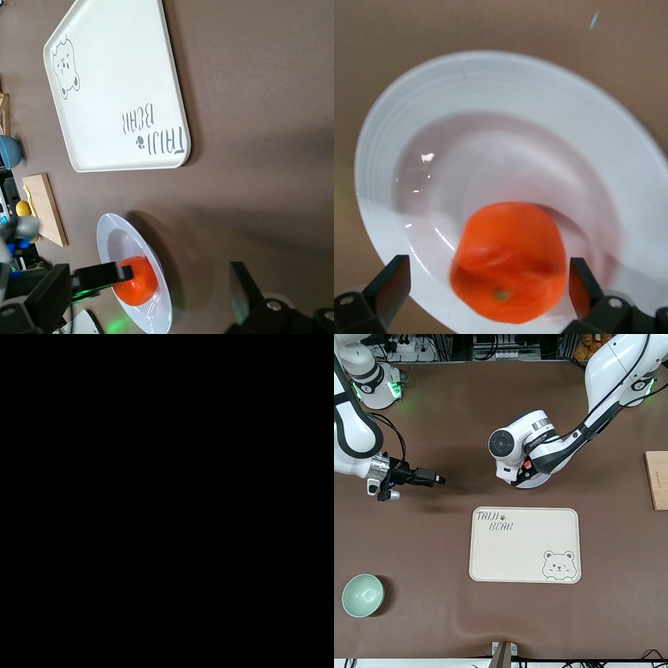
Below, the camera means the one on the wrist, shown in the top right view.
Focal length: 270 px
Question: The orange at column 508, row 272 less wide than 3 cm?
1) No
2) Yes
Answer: 1) No

